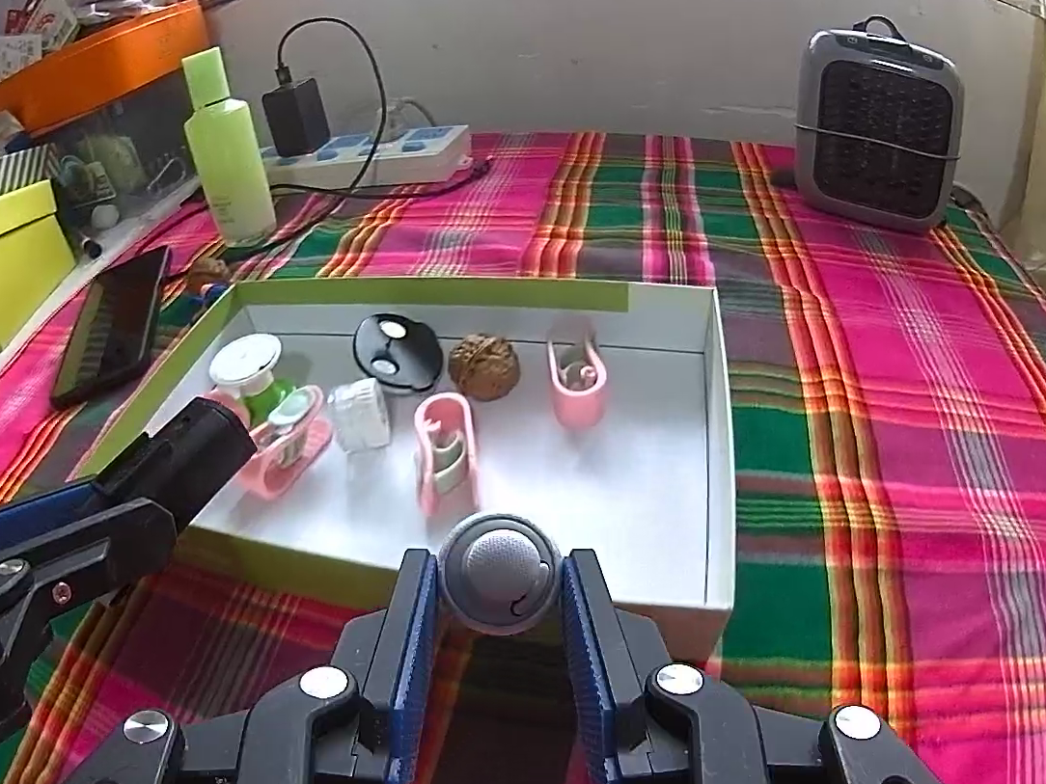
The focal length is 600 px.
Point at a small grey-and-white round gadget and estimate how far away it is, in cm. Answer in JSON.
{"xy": [500, 571], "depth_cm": 11.3}
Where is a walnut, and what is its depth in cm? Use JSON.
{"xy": [485, 366], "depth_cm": 23.4}
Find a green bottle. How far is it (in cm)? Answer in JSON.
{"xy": [228, 149], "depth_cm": 36.0}
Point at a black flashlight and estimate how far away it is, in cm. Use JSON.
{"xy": [199, 448], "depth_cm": 14.8}
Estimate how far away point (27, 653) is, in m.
0.081
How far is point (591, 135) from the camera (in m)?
0.485
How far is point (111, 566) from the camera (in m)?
0.114
